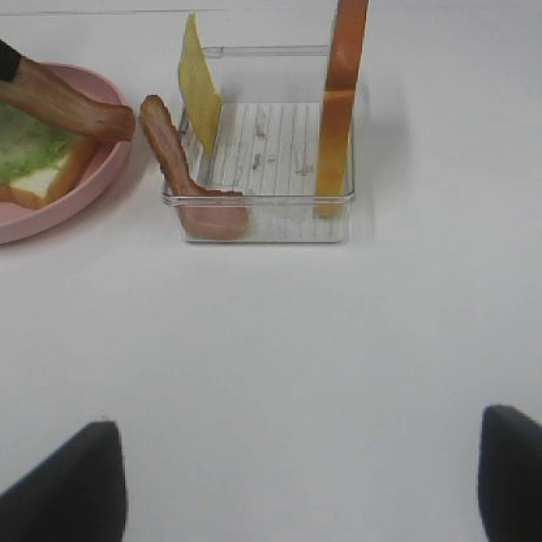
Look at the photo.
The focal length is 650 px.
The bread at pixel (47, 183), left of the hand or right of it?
left
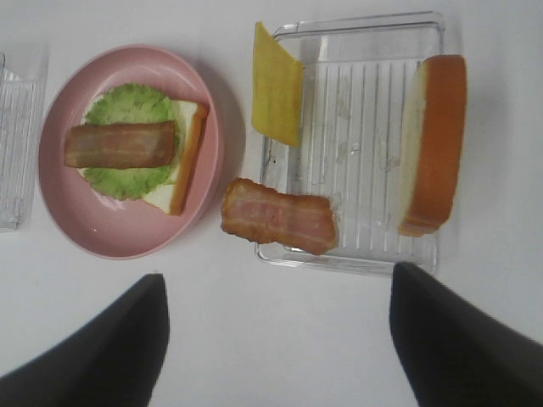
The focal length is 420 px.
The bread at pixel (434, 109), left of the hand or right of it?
right
